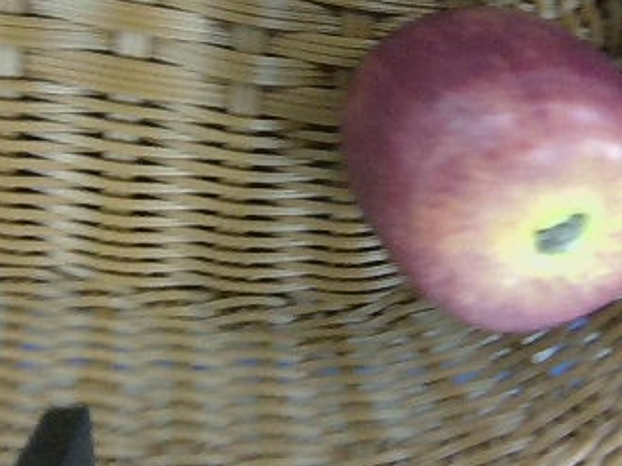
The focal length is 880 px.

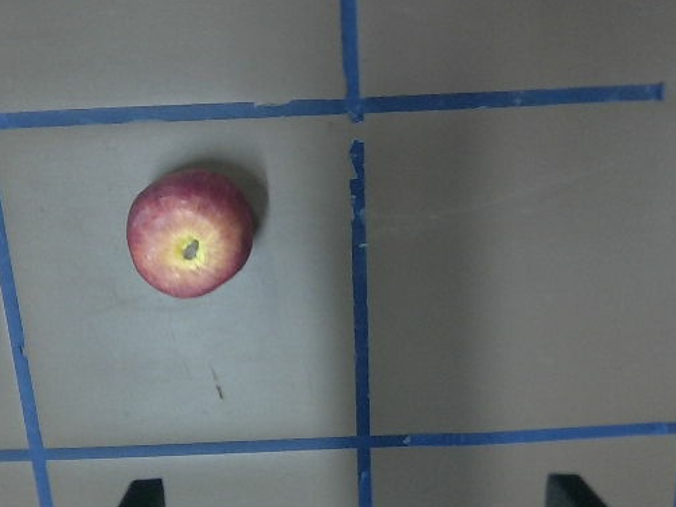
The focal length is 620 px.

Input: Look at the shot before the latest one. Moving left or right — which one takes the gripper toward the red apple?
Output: right
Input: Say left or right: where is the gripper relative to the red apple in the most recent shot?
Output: right
